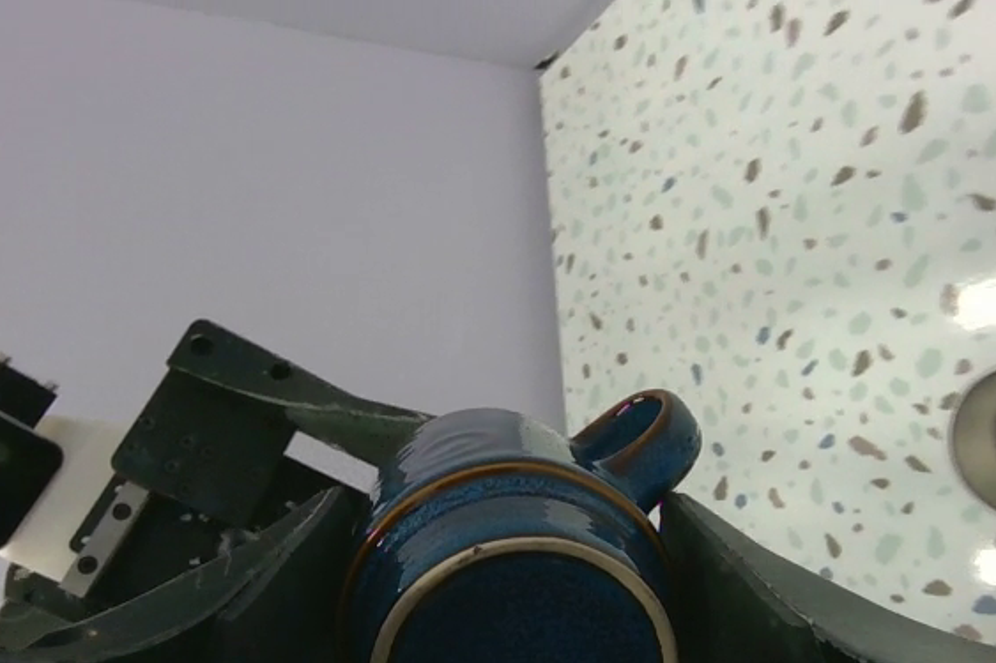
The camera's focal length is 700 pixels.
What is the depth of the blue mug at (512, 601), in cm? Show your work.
Actual size ≈ 5.4 cm
Edge pixels: (344, 587), (670, 615)
Size in the image = √((670 − 344)² + (615 − 587)²) = 327 px
Distance = focal length × actual size ÷ size in the image = 700 × 5.4 ÷ 327 = 11.6 cm
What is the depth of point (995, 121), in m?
0.395
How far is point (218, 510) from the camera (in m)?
0.234
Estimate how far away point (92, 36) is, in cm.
69.2
